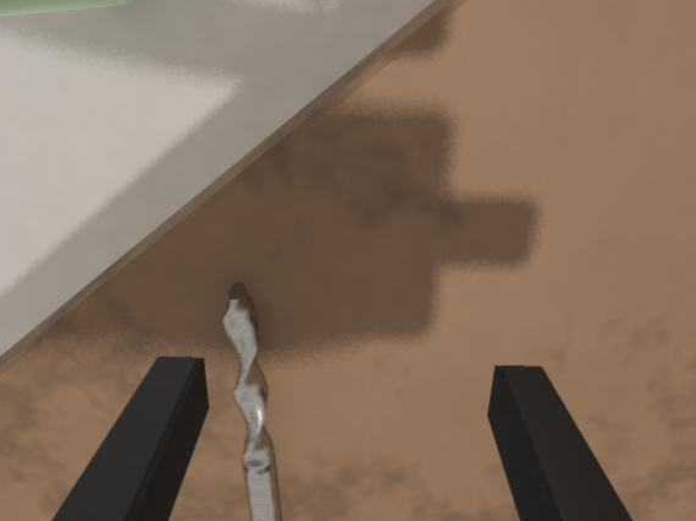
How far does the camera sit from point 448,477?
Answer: about 19.9 centimeters
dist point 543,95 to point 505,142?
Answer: about 1.4 centimeters
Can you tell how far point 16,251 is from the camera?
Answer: about 102.2 centimeters
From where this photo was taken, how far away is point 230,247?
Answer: about 16.0 centimeters
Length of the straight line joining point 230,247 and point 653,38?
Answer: about 12.0 centimeters
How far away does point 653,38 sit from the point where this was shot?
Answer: about 13.6 centimeters
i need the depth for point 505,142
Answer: about 14.7 centimeters
